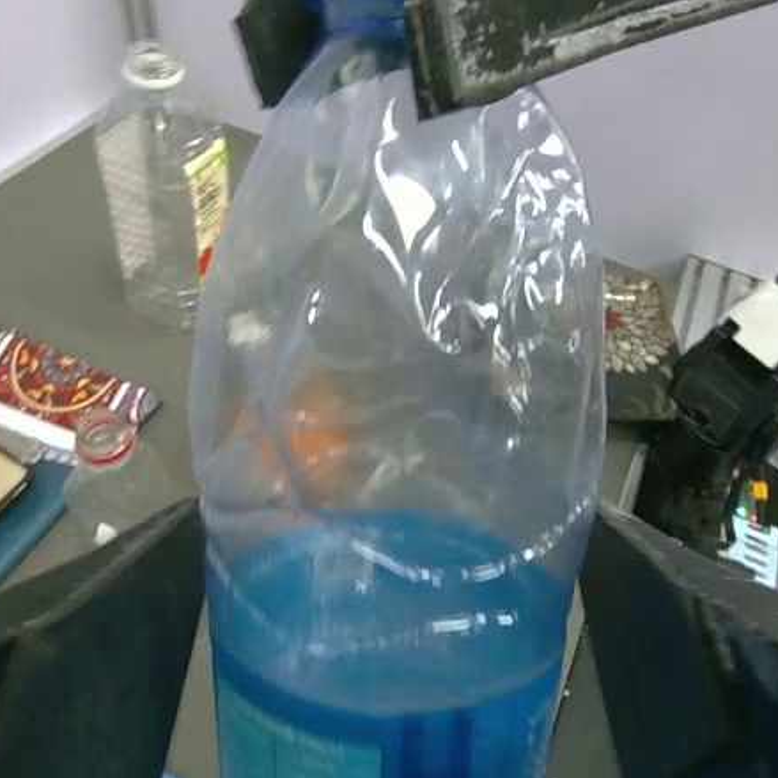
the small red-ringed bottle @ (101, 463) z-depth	37.1 cm
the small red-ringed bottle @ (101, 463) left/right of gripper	left
